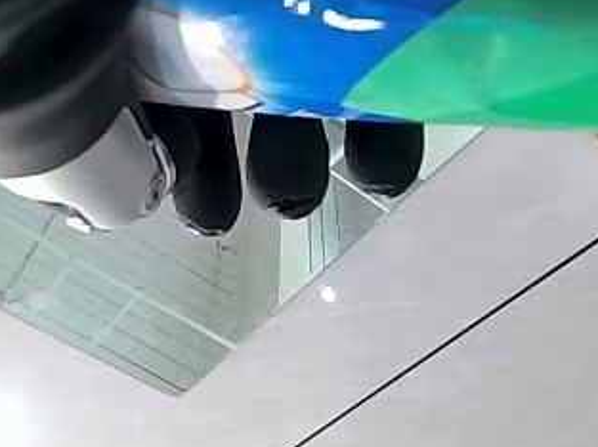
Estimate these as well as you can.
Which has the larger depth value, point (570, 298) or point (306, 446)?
Given point (570, 298) and point (306, 446), the farther one from the lens is point (306, 446).
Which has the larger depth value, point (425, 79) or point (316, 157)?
Given point (425, 79) and point (316, 157), the farther one from the lens is point (316, 157).
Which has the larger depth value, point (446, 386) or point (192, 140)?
Given point (446, 386) and point (192, 140), the farther one from the lens is point (446, 386).
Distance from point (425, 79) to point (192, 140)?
The distance separating point (192, 140) and point (425, 79) is roughly 5.1 cm.
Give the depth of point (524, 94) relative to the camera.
The depth of point (524, 94) is 8.0 cm.
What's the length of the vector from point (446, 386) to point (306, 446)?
Straight-line distance, point (446, 386) to point (306, 446): 23.1 cm.
